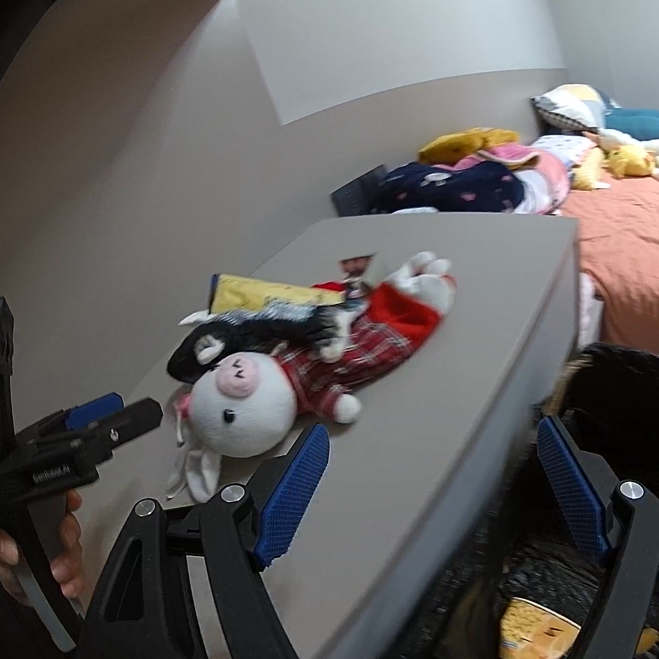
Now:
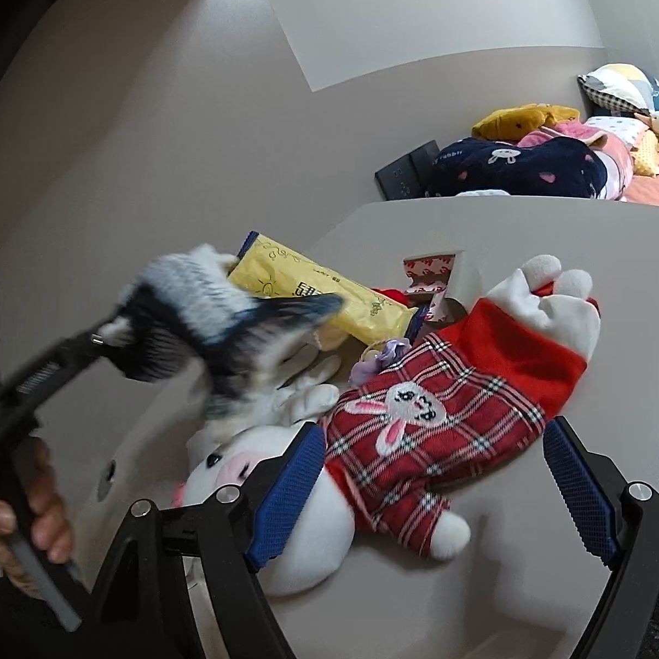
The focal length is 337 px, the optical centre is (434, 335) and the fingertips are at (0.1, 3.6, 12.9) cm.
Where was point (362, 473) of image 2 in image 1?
[298, 370]
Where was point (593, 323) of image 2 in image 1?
[443, 289]
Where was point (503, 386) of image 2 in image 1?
[385, 328]
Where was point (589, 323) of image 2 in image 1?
[440, 289]
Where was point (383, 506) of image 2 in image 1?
[312, 392]
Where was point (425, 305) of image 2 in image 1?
[350, 288]
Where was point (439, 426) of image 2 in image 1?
[346, 349]
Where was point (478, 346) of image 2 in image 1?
[377, 309]
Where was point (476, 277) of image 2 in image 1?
[384, 269]
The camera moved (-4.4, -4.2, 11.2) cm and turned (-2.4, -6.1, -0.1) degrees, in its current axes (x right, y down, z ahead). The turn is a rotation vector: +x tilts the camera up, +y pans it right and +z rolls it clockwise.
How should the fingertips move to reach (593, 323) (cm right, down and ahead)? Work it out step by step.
Same point in image 1: (443, 289)
Lens distortion: too large to triangulate
Depth ≈ 16.2 cm
Right of the camera ≈ 8.3 cm
Down from the camera ≈ -0.6 cm
Offset = (right, down, depth) − fingertips = (8.3, -0.6, 16.2) − (0.1, 3.6, 12.9) = (8.2, -4.2, 3.3) cm
Between the fingers? no
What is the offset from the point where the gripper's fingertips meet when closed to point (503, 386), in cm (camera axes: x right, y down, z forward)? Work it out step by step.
Same point in image 1: (385, 328)
Lens distortion: small
With the camera's turn undone = (385, 328) rotated by (2.4, 6.1, 0.1) degrees = (421, 314)
Disparity in x = 421 − 503 = -82 px
Pixels from centre = 421 − 434 = -13 px
Depth = (focal length × move right − pixels from centre × move ahead) ÷ disparity = (337 × (-4.4) − (-13) × 11.2) ÷ (-82) = (-1482.8 − (-145.6)) ÷ (-82) = -1337.2 ÷ (-82) = 16.3 cm
Right of the camera = (x − centre x) × depth ÷ focal length = (503 − 434) × 16.3 ÷ 337 = 3.3 cm
Down from the camera = (y − centre y) × depth ÷ focal length = (386 − 335) × 16.3 ÷ 337 = 2.5 cm
Offset = (right, down, depth) − fingertips = (3.3, 2.5, 16.3) − (0.1, 3.6, 12.9) = (3.2, -1.1, 3.4) cm
Between the fingers? no
